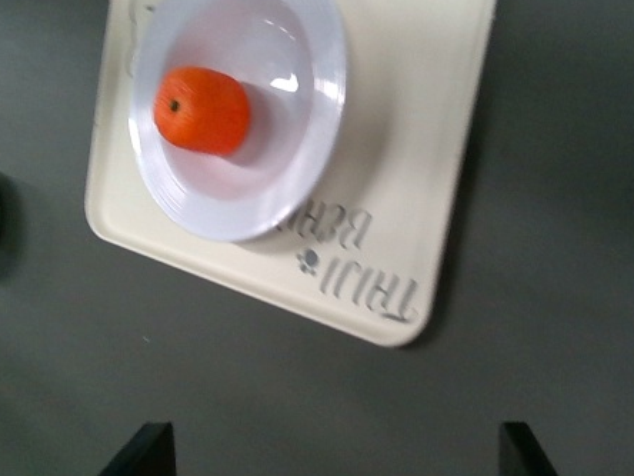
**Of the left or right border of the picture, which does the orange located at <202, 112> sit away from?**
Right

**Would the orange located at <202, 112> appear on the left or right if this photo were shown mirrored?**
Right

